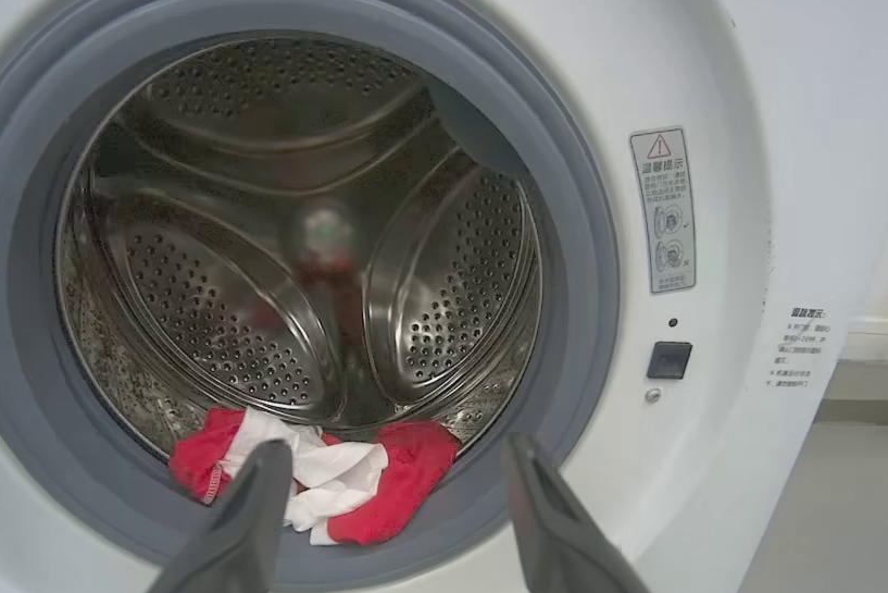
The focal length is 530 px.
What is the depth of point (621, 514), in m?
0.326
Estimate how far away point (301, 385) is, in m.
0.642
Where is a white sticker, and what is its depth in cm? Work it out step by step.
Pixel: (657, 146)
Edges: (656, 129), (679, 290)
Apparent size = sqrt((679 - 656)^2 + (290 - 129)^2) = 163 px
True size: about 8.0 cm
Distance from the camera = focal length * true size / apparent size = 530 * 8.0 / 163 = 26.0 cm
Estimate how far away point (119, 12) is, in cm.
19.2
